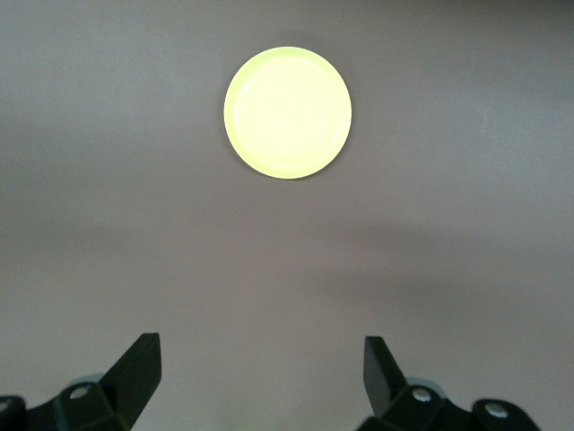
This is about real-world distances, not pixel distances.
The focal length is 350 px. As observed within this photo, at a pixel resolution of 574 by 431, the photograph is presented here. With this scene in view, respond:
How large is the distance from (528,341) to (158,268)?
648 mm

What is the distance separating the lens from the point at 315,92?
1.661 ft

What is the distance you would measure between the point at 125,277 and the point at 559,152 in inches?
28.50

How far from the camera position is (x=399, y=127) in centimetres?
52.7

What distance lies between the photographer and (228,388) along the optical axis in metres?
0.619

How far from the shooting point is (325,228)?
22.01 inches

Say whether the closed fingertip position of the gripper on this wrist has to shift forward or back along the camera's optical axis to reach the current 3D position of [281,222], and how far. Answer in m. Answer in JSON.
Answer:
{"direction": "forward", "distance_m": 0.393}

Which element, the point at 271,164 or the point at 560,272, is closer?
the point at 271,164

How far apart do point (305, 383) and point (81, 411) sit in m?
0.580

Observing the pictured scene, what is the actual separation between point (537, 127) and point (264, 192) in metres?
0.433

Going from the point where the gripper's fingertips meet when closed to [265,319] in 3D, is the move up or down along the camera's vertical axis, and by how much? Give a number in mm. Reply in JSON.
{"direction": "down", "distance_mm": 114}

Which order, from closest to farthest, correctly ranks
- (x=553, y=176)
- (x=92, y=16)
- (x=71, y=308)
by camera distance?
(x=92, y=16) → (x=553, y=176) → (x=71, y=308)

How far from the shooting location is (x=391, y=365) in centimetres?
12.3

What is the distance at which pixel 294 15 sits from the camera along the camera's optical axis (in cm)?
49.5

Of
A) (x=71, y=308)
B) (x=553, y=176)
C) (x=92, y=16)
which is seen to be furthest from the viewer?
(x=71, y=308)

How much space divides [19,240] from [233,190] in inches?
14.23

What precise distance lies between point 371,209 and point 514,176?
0.230m

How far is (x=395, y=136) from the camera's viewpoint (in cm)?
53.0

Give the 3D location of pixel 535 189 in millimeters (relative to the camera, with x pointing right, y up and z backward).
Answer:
(392, 43, -547)

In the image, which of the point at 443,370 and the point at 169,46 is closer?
the point at 169,46

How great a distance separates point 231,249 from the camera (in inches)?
22.25

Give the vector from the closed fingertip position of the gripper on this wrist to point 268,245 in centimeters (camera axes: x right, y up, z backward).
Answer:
(-2.3, 1.3, -40.1)

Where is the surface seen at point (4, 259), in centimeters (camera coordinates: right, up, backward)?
(-46.8, -6.9, -56.6)

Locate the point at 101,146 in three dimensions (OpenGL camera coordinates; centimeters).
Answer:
(-28.9, 10.8, -53.1)

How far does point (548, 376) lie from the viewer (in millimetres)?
612

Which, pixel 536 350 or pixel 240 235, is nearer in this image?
pixel 240 235

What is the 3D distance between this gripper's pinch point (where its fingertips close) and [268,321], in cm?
44.4
